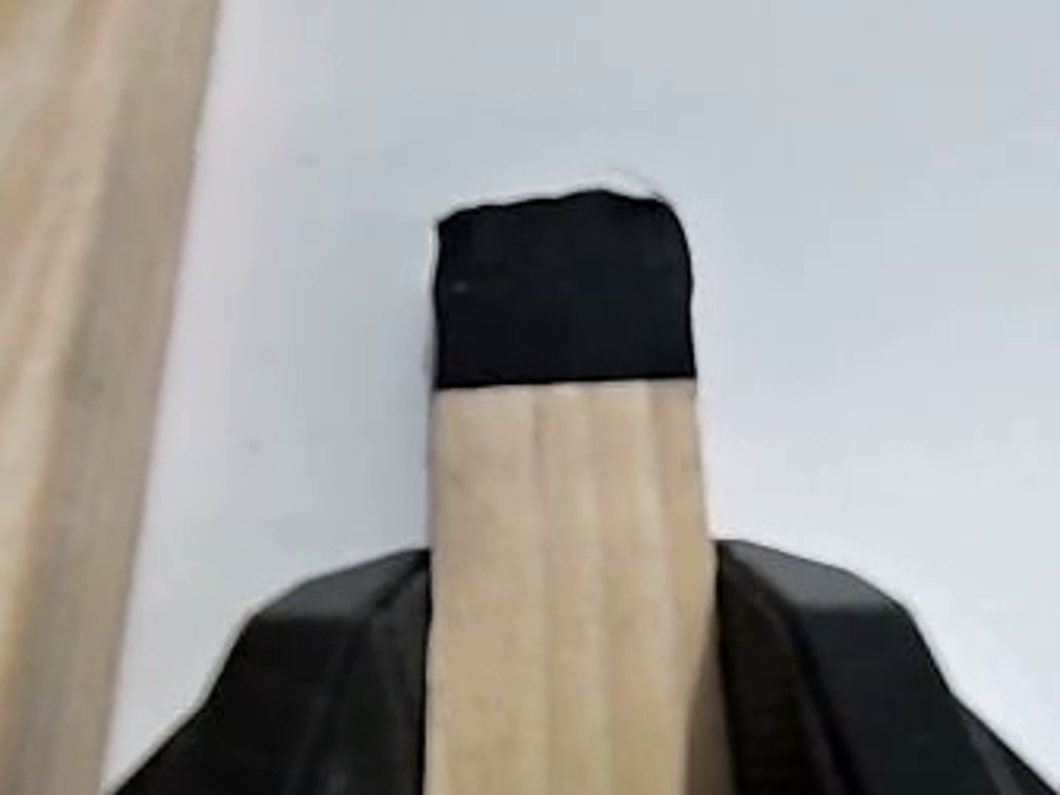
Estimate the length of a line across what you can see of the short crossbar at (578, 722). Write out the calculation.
True size ~ 2.7 cm
Opposite edges: (427, 722), (720, 722)
Size in the image = 720 - 427 = 293 px
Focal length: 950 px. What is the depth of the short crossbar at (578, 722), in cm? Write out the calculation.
Depth = focal length * true size / size in the image = 950 * 2.7 / 293 = 8.8 cm
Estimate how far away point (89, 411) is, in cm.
10.3
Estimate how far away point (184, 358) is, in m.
0.121
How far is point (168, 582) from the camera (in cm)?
11.1
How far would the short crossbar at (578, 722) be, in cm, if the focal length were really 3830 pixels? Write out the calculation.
Depth = focal length * true size / size in the image = 3830 * 2.7 / 293 = 35.3 cm
